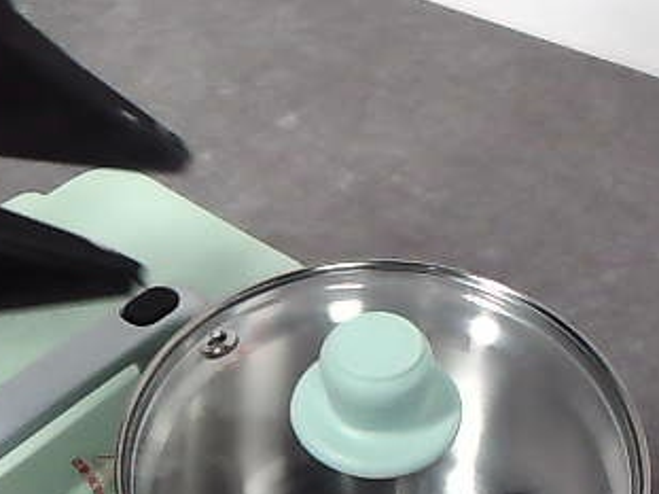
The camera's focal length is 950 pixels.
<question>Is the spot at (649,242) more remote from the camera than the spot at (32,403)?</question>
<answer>yes</answer>
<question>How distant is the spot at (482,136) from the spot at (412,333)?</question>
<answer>roughly 16.7 inches</answer>
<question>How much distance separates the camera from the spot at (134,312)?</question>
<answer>roughly 14.0 inches</answer>
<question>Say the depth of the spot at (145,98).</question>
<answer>roughly 28.2 inches</answer>
